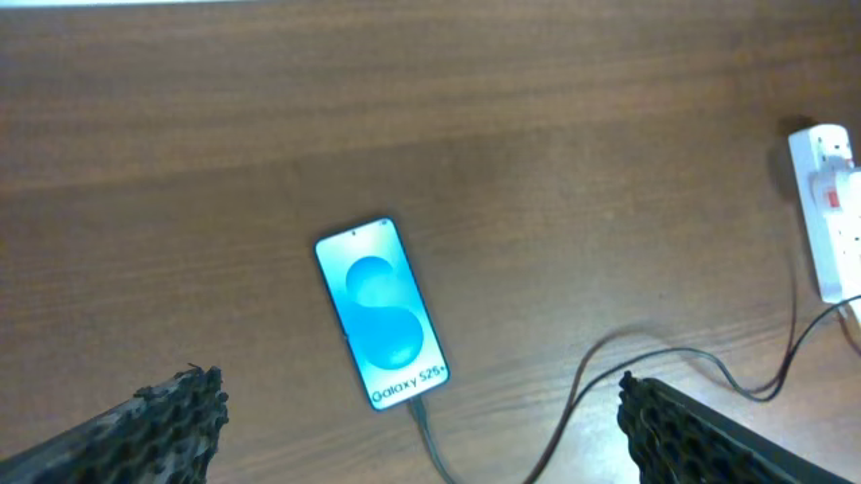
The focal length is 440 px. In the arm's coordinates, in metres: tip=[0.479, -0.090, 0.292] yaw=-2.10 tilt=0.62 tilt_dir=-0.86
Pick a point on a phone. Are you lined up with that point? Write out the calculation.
Phone: at (378, 301)
Going straight down, the gripper lands at: (354, 323)
Error right in the image ~ 0.021 m
Error up in the image ~ 0.019 m
Image right, in the arm's axes = (cos(yaw), sin(yaw)) = (cos(-2.10), sin(-2.10)) = (-0.505, -0.863)
Image up, in the arm's axes = (-sin(yaw), cos(yaw)) = (0.863, -0.505)
Move = error right * image right + error up * image up = 0.021 * (-0.505, -0.863) + 0.019 * (0.863, -0.505) = (0.006, -0.028) m
Goal = tip + move = (0.479, -0.090) + (0.006, -0.028) = (0.485, -0.118) m
Length of the move = sqrt(0.006**2 + (-0.028)**2) = 0.029 m
Lined up (within 0.02 m)? 0.029 >= 0.02, so no
